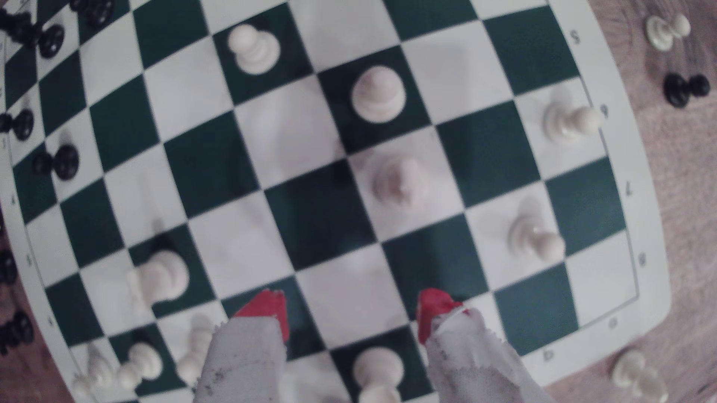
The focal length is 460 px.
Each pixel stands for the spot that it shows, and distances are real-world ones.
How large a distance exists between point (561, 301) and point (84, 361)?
0.245 metres

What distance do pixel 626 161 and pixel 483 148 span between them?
0.072 meters

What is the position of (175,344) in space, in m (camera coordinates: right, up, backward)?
(-0.093, -0.062, -0.187)

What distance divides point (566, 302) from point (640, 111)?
0.098m

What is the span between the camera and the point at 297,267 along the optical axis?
0.185 metres

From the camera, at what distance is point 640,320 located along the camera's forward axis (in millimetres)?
189

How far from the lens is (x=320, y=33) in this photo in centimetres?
17.8

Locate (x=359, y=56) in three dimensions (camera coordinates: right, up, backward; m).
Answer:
(-0.007, 0.063, -0.179)

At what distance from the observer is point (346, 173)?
0.183m

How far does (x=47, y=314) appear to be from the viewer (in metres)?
0.185

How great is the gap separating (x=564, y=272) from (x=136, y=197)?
193 mm

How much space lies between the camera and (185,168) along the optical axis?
181 mm

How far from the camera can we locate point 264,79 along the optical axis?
17.9 cm

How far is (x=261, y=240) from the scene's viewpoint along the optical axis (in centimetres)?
18.4

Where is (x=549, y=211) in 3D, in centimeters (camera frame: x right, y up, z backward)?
(7.3, 0.0, -18.5)

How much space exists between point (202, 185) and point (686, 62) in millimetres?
251

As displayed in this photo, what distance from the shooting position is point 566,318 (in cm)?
18.9

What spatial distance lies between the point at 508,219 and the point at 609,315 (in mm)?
73
